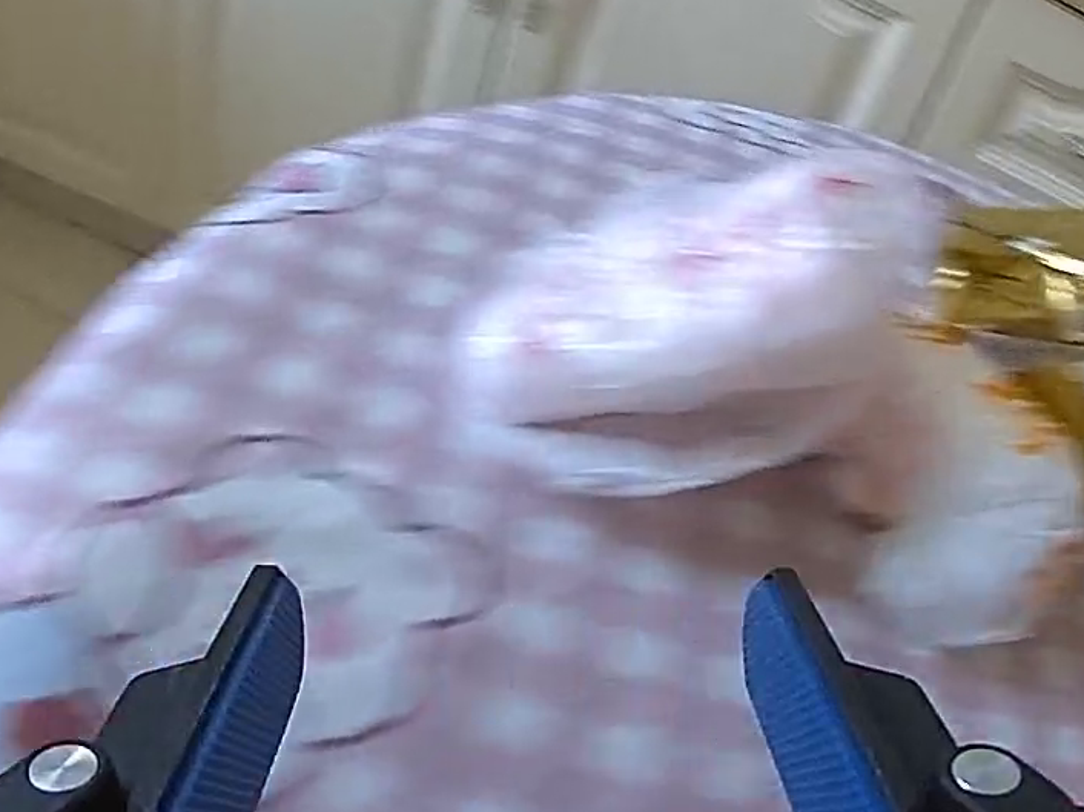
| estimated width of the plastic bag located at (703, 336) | 2.8 in |
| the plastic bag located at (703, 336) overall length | 4.4 in |
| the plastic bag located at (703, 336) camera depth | 7.9 in |
